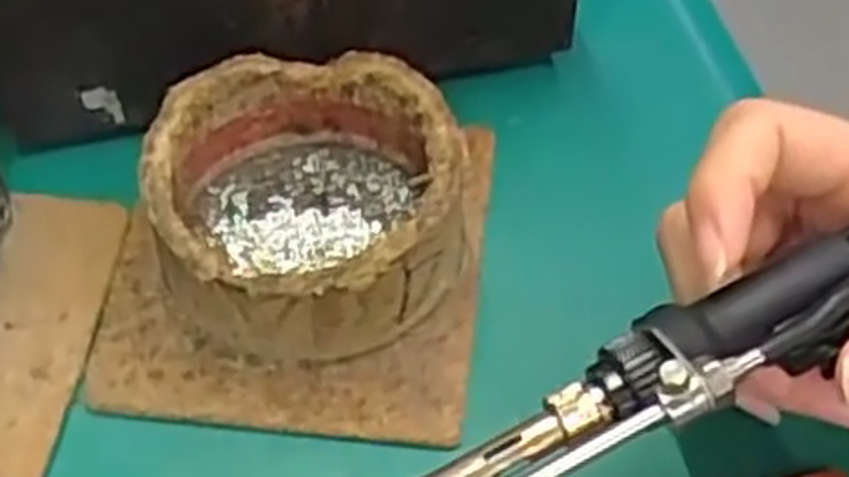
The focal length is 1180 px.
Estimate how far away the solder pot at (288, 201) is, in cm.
32.2
